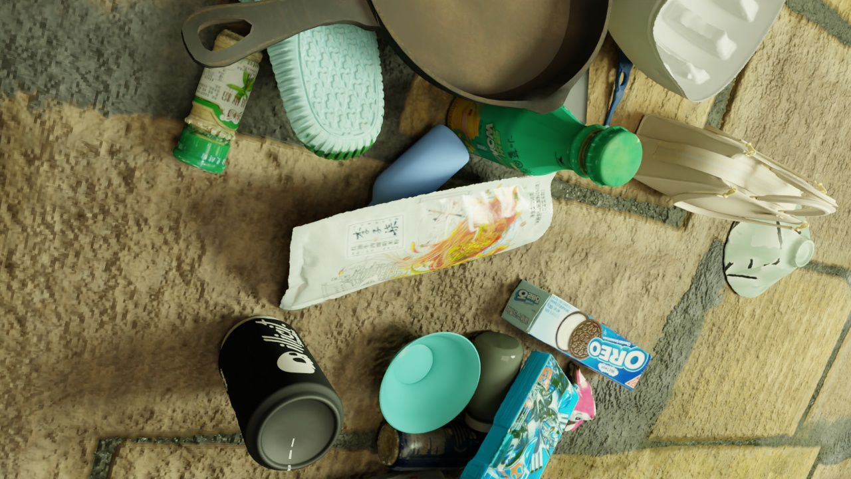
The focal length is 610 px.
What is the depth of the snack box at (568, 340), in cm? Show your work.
Edges: (509, 296), (642, 372)
True span ≈ 19.1 cm
Span in pixels = √((642 − 509)² + (372 − 296)²) = 153 px
Distance from the camera = focal length × true span ÷ span in pixels = 610 × 19.1 ÷ 153 = 76.2 cm
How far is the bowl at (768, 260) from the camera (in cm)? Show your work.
Edges: (723, 254), (813, 254)
True span ≈ 13.2 cm
Span in pixels = 813 − 723 = 90 px
Distance from the camera = focal length × true span ÷ span in pixels = 610 × 13.2 ÷ 90 = 89.5 cm
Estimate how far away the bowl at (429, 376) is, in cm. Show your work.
Edges: (381, 382), (478, 382)
True span ≈ 10.7 cm
Span in pixels = 478 − 381 = 97 px
Distance from the camera = focal length × true span ÷ span in pixels = 610 × 10.7 ÷ 97 = 67.3 cm
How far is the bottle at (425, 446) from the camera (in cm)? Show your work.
Edges: (376, 445), (483, 439)
True span ≈ 12.5 cm
Span in pixels = √((483 − 376)² + (445 − 439)²) = 107 px
Distance from the camera = focal length × true span ÷ span in pixels = 610 × 12.5 ÷ 107 = 71.3 cm
